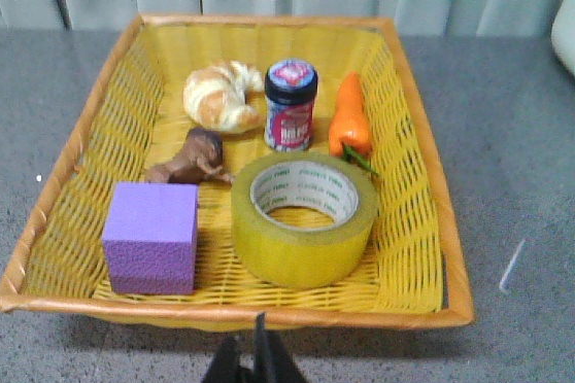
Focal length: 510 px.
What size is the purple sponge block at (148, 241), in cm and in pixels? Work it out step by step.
Real size: about 8.0 cm
Edges: (147, 292), (151, 183)
Size in pixels = sqrt((151 - 147)^2 + (292 - 183)^2) = 109 px
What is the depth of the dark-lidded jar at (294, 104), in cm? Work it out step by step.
Real size: about 4.1 cm
Edges: (268, 104), (313, 104)
Size in pixels = 313 - 268 = 45 px
Distance from the camera = focal length * real size / size in pixels = 510 * 4.1 / 45 = 46.5 cm
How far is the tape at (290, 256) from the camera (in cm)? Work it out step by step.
Real size: about 10.2 cm
Edges: (232, 219), (373, 219)
Size in pixels = 373 - 232 = 141 px
Distance from the camera = focal length * real size / size in pixels = 510 * 10.2 / 141 = 36.9 cm
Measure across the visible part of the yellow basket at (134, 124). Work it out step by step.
Real size: about 29.8 cm
Edges: (53, 171), (444, 175)
Size in pixels = sqrt((444 - 53)^2 + (175 - 171)^2) = 391 px
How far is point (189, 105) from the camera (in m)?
0.51
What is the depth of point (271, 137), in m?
0.49
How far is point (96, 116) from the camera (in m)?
0.46
